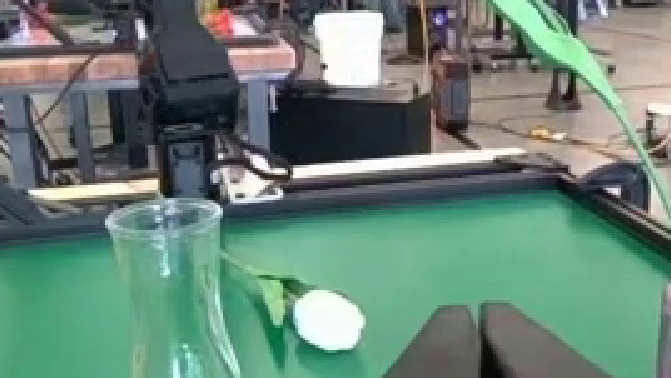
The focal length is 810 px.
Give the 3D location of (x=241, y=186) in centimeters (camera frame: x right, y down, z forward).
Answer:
(-8.9, -0.2, 79.0)

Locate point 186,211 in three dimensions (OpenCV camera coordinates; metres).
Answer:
(-0.063, 0.010, 0.352)

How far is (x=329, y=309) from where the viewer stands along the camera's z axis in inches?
20.52

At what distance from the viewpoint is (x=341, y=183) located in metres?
0.825

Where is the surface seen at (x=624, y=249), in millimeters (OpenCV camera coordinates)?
(242, 50, 659)

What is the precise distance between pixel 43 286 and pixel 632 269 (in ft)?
1.512

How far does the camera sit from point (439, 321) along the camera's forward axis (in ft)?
0.313

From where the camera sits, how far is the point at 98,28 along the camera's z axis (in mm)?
2322

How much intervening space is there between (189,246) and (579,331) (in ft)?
1.007

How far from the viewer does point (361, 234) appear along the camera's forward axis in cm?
72.5

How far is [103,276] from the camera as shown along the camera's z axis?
0.661 m

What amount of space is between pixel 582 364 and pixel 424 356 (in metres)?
0.017

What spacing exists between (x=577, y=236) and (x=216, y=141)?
33.9 centimetres

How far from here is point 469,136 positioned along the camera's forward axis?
4352 mm

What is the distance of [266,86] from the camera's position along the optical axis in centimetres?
212.8

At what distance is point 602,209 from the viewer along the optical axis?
72.8 centimetres
